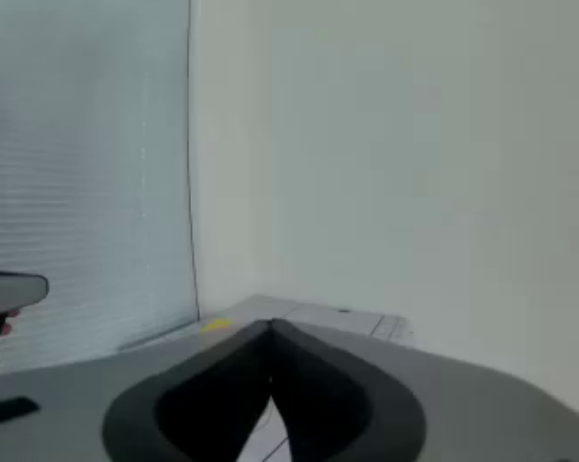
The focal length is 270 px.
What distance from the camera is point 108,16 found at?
1.812 feet

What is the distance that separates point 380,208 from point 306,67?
575 mm

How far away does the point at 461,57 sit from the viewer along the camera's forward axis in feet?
1.93

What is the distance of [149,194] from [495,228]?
3.215 ft

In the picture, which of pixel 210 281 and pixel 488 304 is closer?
pixel 488 304

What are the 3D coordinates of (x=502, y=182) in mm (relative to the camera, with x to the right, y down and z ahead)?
(559, -110, 593)

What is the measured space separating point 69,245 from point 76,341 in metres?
0.25

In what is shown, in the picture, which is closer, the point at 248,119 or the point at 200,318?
the point at 200,318

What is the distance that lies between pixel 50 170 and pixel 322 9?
1038 millimetres

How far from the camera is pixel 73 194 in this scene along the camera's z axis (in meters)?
0.56

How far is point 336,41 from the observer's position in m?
0.79

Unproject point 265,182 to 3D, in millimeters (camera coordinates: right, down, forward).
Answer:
(-92, -188, 1015)

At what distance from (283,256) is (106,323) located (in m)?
0.62

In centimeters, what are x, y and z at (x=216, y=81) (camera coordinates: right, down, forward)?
(-28.1, -57.2, 90.2)

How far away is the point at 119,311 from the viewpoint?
666 millimetres

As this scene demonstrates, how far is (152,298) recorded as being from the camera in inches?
29.60

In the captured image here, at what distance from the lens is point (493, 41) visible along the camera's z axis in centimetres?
53.0

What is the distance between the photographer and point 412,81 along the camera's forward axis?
679mm

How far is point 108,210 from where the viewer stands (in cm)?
63.7

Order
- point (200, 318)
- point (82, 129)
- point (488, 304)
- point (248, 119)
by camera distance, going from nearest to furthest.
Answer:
point (82, 129)
point (488, 304)
point (200, 318)
point (248, 119)

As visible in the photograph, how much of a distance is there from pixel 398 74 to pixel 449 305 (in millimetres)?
694

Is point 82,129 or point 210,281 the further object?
point 210,281

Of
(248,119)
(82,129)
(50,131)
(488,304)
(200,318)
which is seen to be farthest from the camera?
(248,119)
